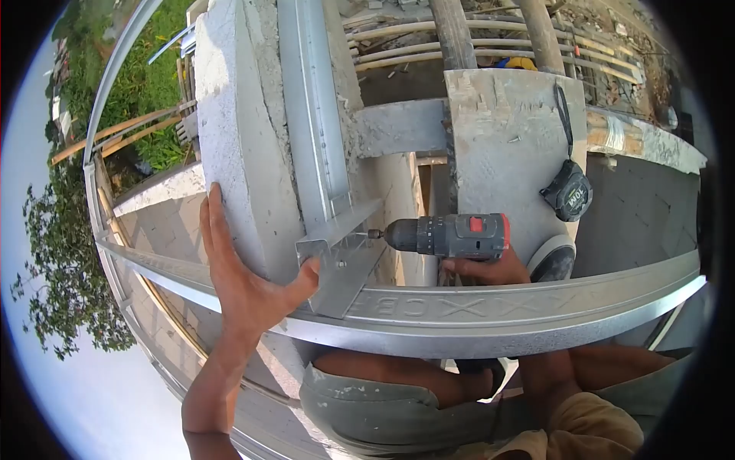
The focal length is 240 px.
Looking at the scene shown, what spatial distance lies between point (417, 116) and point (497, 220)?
0.235 meters

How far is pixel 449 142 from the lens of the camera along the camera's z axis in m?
0.332

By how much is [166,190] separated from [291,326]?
89.2 cm

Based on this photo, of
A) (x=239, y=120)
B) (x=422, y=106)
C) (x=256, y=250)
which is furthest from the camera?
(x=422, y=106)

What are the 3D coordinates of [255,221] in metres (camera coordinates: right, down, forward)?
(-0.097, -0.002, 0.213)

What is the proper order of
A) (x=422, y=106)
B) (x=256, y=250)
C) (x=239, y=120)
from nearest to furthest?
(x=239, y=120)
(x=256, y=250)
(x=422, y=106)

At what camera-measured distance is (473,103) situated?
10.46 inches

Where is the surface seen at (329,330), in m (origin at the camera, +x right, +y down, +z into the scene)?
(-0.025, 0.101, 0.205)

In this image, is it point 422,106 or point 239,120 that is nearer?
point 239,120

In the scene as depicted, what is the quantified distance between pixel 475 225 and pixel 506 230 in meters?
0.038

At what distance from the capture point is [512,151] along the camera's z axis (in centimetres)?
28.1

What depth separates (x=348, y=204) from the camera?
0.310 metres

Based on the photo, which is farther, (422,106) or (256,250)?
(422,106)

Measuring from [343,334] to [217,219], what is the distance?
161 mm

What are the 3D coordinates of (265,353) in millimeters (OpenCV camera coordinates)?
(-125, 179, 271)

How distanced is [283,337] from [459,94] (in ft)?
1.268

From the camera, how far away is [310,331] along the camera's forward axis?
8.51 inches

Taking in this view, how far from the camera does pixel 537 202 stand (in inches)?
11.74

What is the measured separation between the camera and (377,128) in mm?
401

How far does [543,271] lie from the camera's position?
12.07 inches

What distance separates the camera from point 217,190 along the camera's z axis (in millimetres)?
208

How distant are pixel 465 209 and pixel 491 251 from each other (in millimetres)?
124
